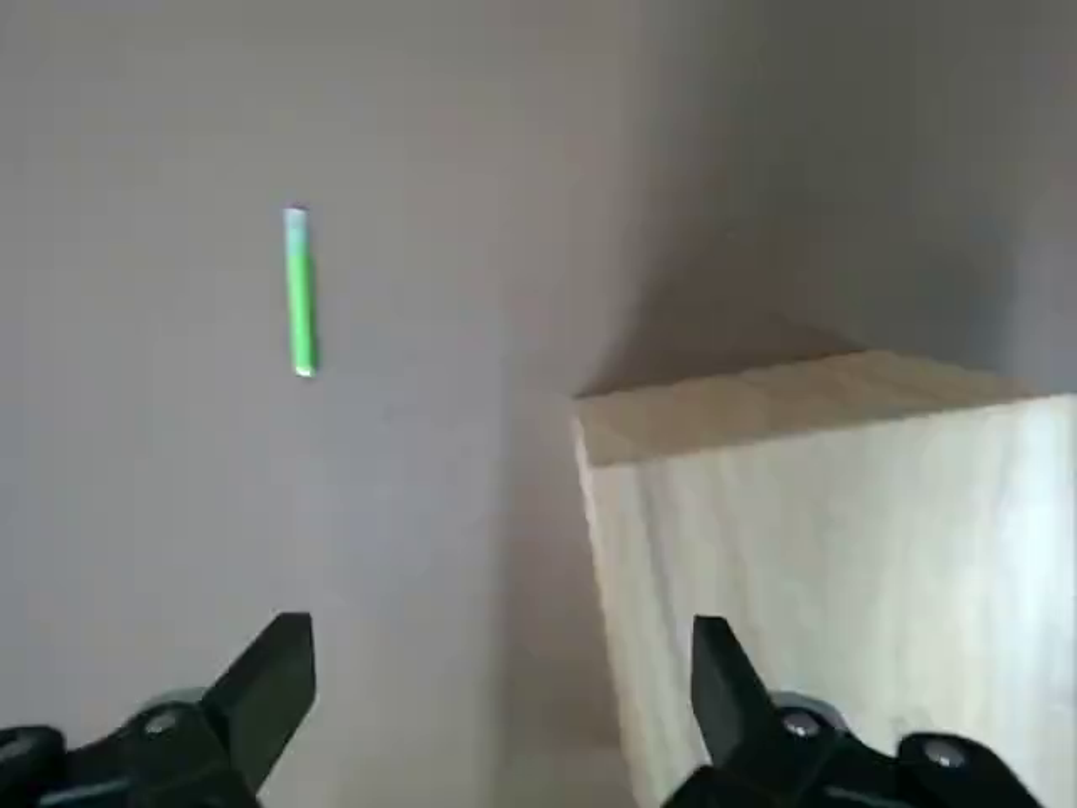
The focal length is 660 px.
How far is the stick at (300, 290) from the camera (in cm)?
52.8
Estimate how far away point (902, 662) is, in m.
0.372
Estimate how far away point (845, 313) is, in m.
0.534
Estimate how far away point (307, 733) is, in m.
0.605
